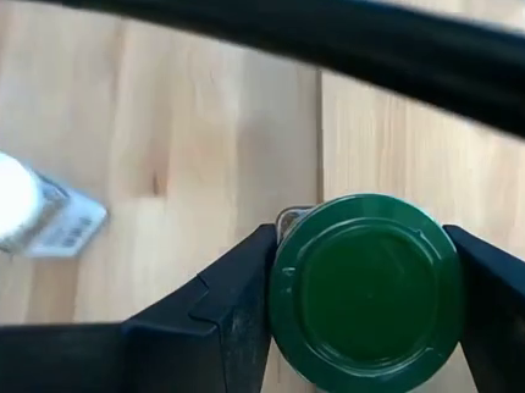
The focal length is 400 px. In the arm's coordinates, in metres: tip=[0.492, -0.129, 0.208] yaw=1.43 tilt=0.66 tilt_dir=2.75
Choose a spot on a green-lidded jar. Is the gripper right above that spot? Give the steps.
Green-lidded jar: pixel (366, 291)
Going straight down, the gripper lands at: (360, 241)
Gap right in the image ≈ -0.006 m
Gap up in the image ≈ -0.013 m
Image right, in the arm's axes = (cos(yaw), sin(yaw)) = (cos(1.43), sin(1.43)) = (0.140, 0.990)
Image up, in the arm's axes = (-sin(yaw), cos(yaw)) = (-0.990, 0.140)
Move = gap right × image right + gap up × image up = -0.006 × (0.140, 0.990) + (-0.013) × (-0.990, 0.140) = (0.012, -0.008) m
Target = tip + move = (0.492, -0.129) + (0.012, -0.008) = (0.504, -0.137) m
Length of the move = √(0.012² + (-0.008)²) = 0.014 m
Lined up (within 0.02 m)? 0.014 < 0.02, so yes
